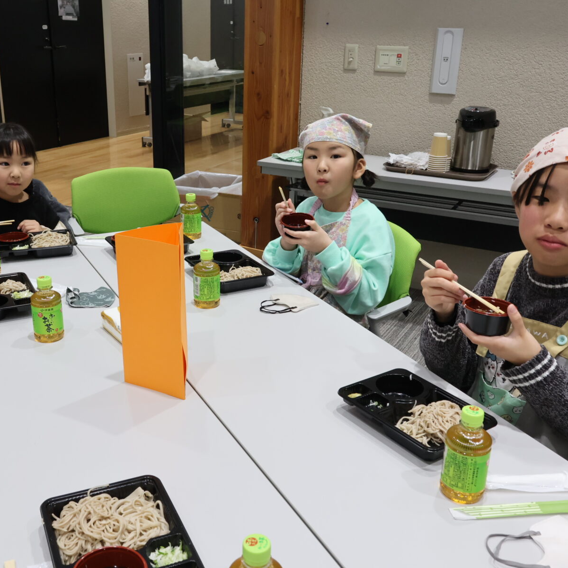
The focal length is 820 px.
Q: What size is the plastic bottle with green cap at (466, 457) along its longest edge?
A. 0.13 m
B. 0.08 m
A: A.
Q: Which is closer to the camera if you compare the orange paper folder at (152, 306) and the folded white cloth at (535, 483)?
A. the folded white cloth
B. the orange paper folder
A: A.
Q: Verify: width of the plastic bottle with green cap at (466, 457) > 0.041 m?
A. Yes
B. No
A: A.
